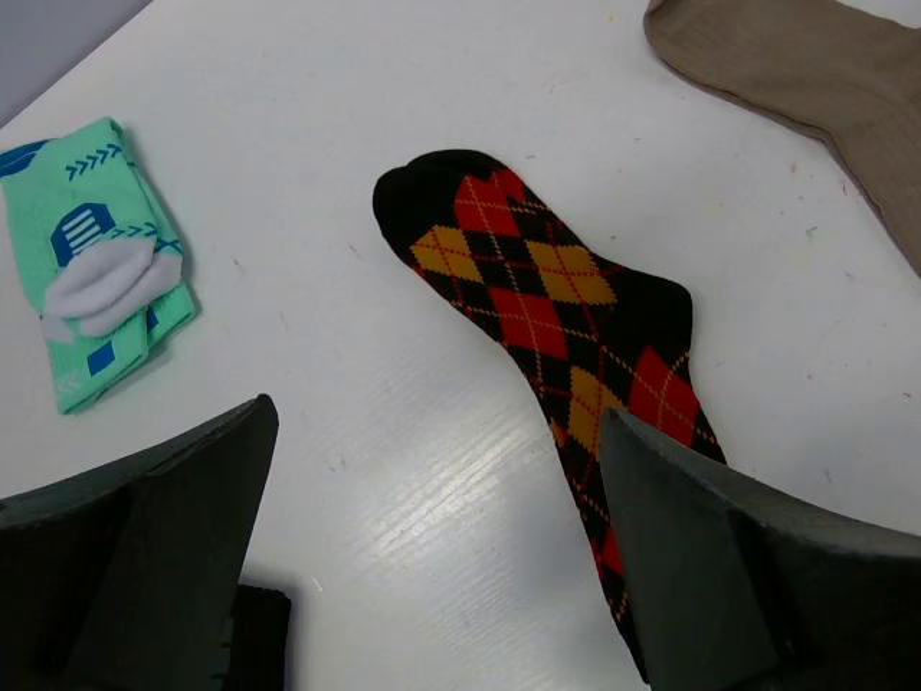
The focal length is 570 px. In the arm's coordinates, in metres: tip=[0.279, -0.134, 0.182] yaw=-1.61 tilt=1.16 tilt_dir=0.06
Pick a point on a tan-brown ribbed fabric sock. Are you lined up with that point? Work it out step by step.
Tan-brown ribbed fabric sock: at (826, 68)
Going straight down, the gripper lands at: (522, 463)
Offset right in the picture ~ 0.177 m
Offset up in the picture ~ 0.214 m
Picture right, in the arm's axes = (cos(yaw), sin(yaw)) = (cos(-1.61), sin(-1.61)) = (-0.039, -0.999)
Picture up, in the arm's axes = (-sin(yaw), cos(yaw)) = (0.999, -0.039)
Move = offset right * picture right + offset up * picture up = 0.177 * (-0.039, -0.999) + 0.214 * (0.999, -0.039) = (0.207, -0.185) m
Goal = tip + move = (0.279, -0.134) + (0.207, -0.185) = (0.486, -0.319) m
Distance to move = sqrt(0.207**2 + (-0.185)**2) = 0.278 m
Lined up (within 0.02 m)? 0.278 >= 0.02, so no
